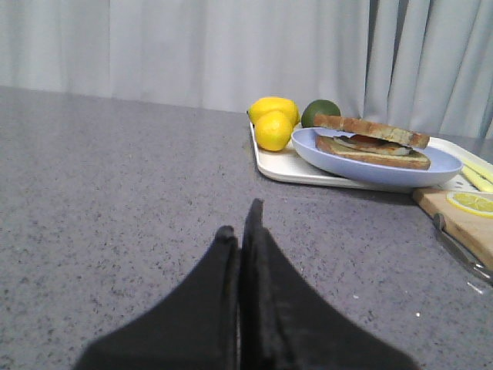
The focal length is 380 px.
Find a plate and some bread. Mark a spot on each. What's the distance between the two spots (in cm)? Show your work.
Plate: at (417, 177), depth ≈ 42.6 cm
Bread: at (406, 138), depth ≈ 49.5 cm
Difference in the image plane ≈ 5.2 cm
Depth difference = 49.5 - 42.6 = 6.9 cm
Total distance = √(difference in the image plane² + depth difference²) = √(5.2² + 6.9²) = 8.6 cm
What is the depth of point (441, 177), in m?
0.439
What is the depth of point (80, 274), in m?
0.266
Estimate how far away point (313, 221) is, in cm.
38.4
